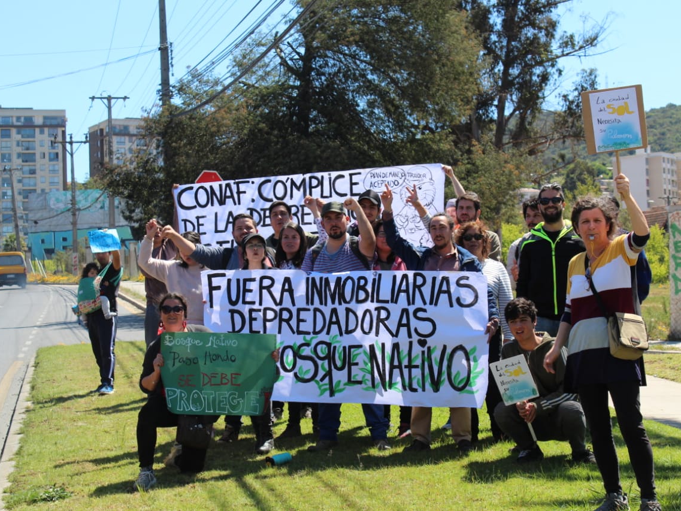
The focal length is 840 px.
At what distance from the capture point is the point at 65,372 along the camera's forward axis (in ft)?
41.1

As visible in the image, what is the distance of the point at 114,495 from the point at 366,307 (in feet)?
7.82

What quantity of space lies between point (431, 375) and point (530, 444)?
2.98 feet

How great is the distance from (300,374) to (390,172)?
127 inches

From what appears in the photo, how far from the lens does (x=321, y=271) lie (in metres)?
7.04

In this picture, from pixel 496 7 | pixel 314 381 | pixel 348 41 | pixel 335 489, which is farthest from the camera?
pixel 496 7

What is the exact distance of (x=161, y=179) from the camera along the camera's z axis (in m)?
22.7

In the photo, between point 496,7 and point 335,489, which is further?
point 496,7

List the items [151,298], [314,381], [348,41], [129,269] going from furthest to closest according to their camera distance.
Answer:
[129,269], [348,41], [151,298], [314,381]

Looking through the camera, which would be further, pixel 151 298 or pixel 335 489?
pixel 151 298

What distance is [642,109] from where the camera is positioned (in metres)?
6.29

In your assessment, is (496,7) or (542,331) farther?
(496,7)

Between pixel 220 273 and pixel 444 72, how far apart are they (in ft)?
53.7

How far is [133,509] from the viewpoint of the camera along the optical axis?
5.40 m

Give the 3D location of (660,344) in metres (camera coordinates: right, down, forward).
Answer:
(4.73, 1.32, 12.39)

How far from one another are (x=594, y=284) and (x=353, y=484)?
218 cm

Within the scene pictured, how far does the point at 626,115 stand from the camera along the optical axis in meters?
6.36

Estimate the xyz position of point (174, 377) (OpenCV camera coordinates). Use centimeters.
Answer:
(-123, 90, 623)

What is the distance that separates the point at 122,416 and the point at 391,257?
3.65 m

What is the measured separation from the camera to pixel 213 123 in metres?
21.9

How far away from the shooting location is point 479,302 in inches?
255

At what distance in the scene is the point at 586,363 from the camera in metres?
4.67

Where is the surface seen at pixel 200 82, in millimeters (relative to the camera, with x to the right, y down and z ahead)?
(-3770, -4656, 22543)
